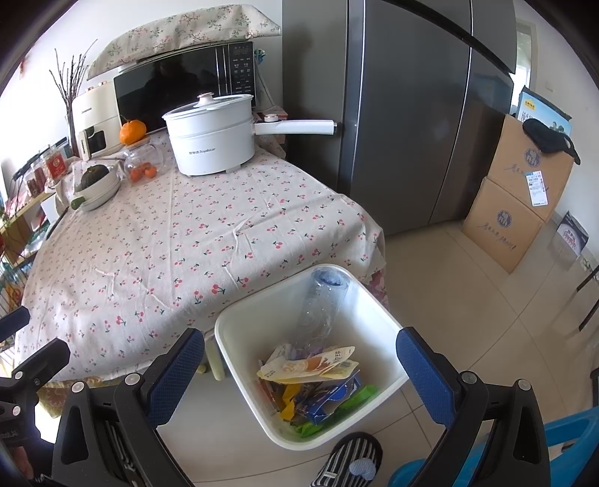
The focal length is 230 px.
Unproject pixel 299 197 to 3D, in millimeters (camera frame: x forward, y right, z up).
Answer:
(422, -2, 123)

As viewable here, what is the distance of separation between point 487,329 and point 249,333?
724 millimetres

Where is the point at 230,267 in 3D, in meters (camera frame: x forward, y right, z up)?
(0.305, -0.096, -0.005)

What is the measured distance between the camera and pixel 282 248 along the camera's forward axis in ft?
1.066

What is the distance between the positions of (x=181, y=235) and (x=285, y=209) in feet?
0.607

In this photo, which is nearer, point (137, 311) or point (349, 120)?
point (137, 311)

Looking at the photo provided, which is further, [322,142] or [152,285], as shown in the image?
[322,142]

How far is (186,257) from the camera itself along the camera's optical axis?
0.321m

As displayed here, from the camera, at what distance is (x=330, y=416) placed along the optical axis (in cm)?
29.3

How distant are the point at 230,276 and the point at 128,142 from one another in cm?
54.0

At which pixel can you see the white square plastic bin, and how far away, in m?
(239, 337), 0.343 m

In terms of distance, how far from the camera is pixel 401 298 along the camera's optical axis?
0.640m

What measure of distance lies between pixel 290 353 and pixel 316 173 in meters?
0.580

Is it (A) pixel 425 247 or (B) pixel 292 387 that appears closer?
(B) pixel 292 387

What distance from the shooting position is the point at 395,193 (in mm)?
642

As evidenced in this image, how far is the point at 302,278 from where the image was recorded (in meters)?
0.360

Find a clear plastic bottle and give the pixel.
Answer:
(318, 311)

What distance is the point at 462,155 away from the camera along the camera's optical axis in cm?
62.6

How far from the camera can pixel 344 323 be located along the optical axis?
0.402 metres
